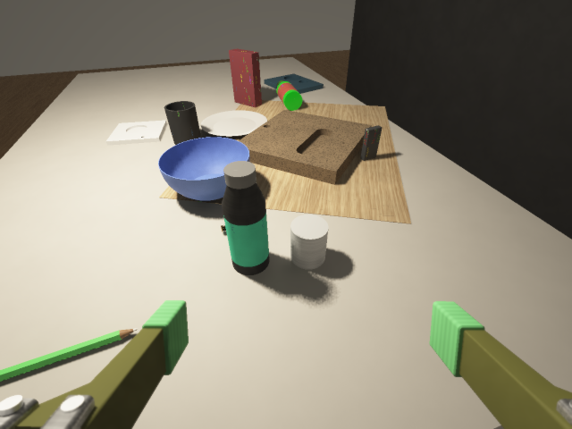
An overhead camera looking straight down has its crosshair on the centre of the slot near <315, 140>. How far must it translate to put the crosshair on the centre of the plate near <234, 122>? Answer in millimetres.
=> 218
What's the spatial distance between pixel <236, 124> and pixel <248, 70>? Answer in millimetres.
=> 154
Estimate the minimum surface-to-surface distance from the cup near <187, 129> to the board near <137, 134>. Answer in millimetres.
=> 30
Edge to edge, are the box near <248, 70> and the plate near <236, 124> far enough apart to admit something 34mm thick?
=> yes
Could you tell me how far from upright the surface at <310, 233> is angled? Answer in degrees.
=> 90
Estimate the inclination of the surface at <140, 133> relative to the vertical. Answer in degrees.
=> 85
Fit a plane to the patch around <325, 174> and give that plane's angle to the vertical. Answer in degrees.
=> 0
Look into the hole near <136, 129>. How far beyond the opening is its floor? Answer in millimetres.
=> 4
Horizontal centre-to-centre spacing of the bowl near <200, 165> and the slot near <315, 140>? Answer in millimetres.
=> 215
